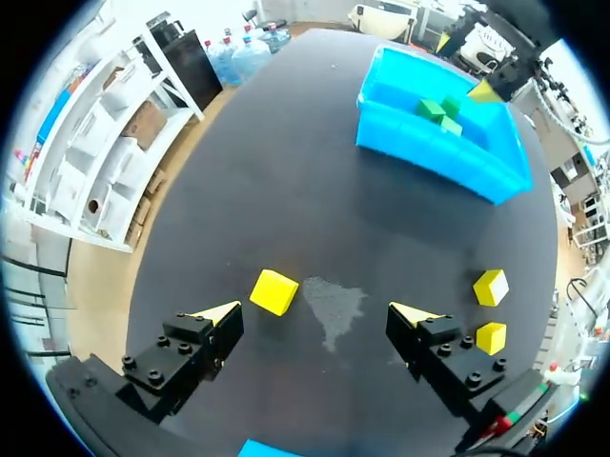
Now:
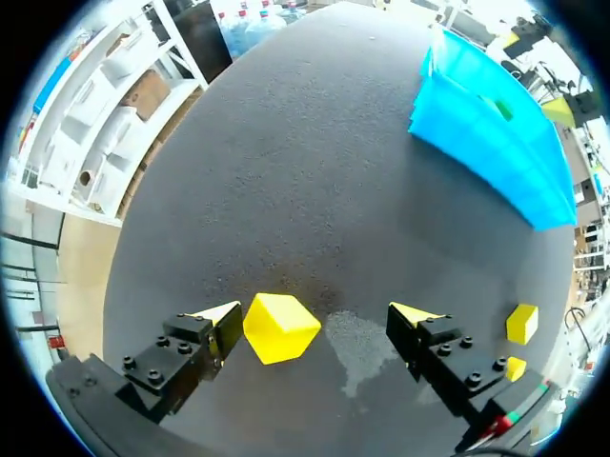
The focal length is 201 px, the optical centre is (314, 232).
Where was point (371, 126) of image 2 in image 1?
[329, 144]
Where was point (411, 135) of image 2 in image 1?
[358, 147]
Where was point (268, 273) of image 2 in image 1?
[260, 258]
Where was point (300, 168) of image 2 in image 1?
[278, 183]
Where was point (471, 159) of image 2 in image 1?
[414, 155]
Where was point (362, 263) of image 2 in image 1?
[326, 245]
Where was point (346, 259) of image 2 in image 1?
[314, 243]
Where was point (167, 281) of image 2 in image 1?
[186, 274]
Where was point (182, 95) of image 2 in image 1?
[178, 124]
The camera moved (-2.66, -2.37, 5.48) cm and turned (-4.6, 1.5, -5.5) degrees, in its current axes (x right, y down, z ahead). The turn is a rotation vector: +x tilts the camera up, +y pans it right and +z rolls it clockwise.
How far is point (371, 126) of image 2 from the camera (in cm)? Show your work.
Match in image 1: (329, 144)
Lens distortion: too large to triangulate
Estimated depth ≈ 15.2 cm
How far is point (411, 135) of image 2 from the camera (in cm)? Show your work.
Match in image 1: (358, 147)
Lens distortion: too large to triangulate
Estimated depth ≈ 15.1 cm
